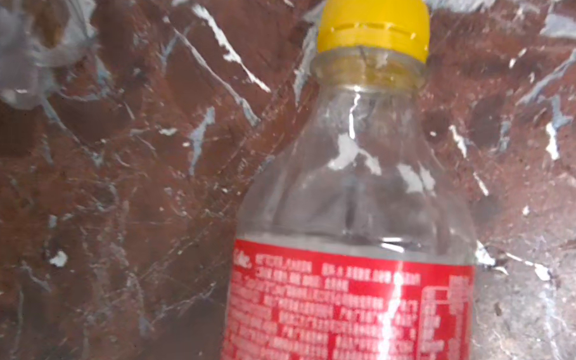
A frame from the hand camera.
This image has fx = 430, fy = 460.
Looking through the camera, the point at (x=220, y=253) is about six inches away.
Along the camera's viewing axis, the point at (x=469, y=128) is five inches out.
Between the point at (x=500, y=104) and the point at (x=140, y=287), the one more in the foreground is the point at (x=500, y=104).
